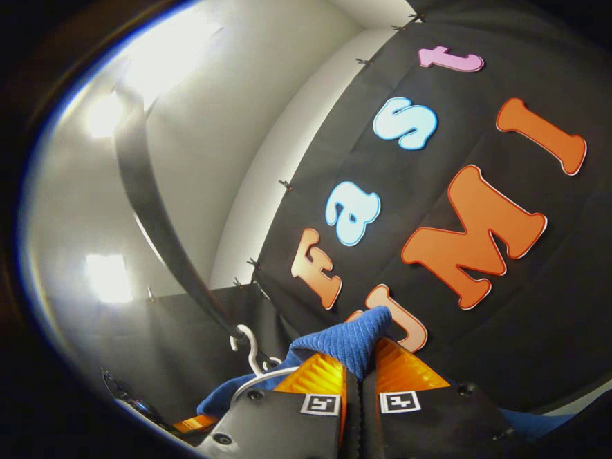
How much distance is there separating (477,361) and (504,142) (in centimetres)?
76.1

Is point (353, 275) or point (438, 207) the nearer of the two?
point (438, 207)

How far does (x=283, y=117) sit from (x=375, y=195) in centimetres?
187.1

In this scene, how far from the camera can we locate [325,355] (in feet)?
0.34

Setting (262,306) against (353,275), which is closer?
(353,275)

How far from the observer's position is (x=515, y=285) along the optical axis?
1.172ft

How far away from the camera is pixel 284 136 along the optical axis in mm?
1962

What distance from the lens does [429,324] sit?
535mm

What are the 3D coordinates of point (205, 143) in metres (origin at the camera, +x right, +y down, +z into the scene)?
(-1.049, -0.951, 1.902)

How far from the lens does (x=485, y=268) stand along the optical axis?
1.401ft

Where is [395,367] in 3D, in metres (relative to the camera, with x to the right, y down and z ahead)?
(0.040, 0.079, 0.083)

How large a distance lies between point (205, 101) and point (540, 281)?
8.268 feet

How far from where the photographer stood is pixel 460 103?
18.35 inches

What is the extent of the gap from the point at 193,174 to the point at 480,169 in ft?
7.71

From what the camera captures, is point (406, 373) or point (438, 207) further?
point (438, 207)

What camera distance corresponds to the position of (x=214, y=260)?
8.789 feet

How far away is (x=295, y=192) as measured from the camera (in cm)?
109.8
